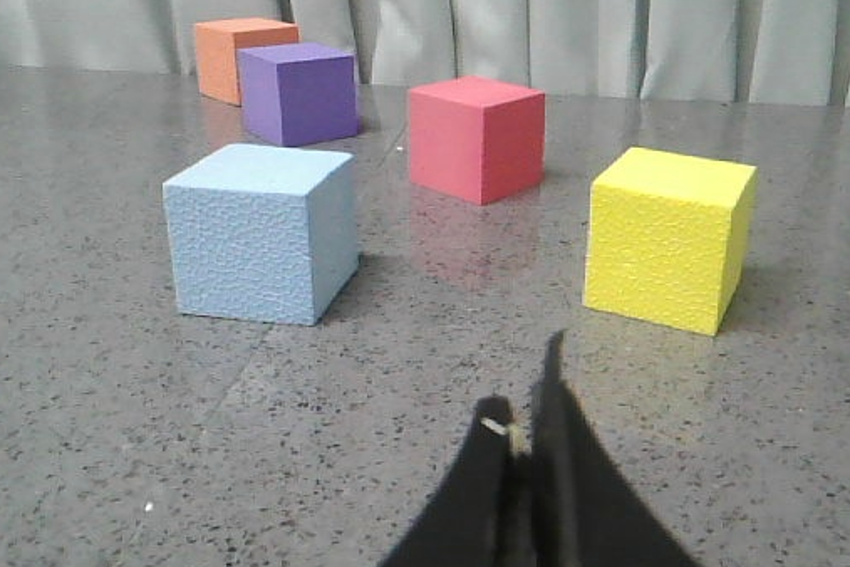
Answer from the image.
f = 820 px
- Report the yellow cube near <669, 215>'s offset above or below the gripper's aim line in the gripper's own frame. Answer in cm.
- The gripper should go 4.3 cm down.
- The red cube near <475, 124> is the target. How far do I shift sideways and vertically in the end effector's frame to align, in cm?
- It's 2.7 cm left and 3.8 cm down in the gripper's frame.
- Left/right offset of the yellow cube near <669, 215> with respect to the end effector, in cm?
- Around 6.0 cm right.
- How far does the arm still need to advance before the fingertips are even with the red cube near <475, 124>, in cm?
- Close to 36.6 cm.
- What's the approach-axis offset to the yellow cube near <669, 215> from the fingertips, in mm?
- 223 mm along the approach axis.
